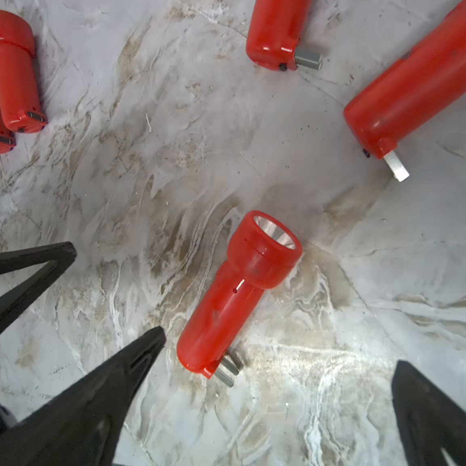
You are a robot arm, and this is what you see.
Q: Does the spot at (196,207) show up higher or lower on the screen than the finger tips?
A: Higher.
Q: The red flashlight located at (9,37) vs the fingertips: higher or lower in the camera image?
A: Higher.
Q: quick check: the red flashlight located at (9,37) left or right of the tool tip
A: Left.
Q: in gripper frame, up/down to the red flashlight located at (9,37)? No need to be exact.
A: 0.13 m up.
